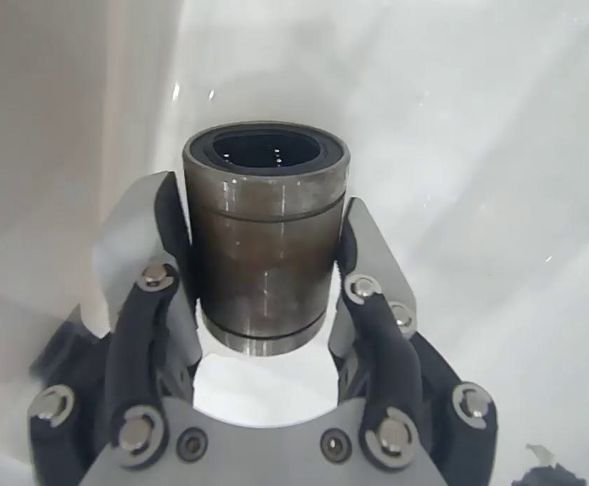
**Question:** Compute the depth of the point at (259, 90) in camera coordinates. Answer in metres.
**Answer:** Approximately 0.116 metres.

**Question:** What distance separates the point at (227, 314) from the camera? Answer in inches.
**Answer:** Looks like 4.4 inches.

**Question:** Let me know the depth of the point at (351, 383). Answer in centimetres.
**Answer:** It's 8.2 centimetres away.

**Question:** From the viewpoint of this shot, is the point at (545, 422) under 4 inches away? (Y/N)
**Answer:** N.

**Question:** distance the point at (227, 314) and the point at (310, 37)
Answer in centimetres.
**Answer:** Straight line: 9.5 centimetres.

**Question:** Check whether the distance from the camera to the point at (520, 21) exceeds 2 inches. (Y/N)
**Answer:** Y.

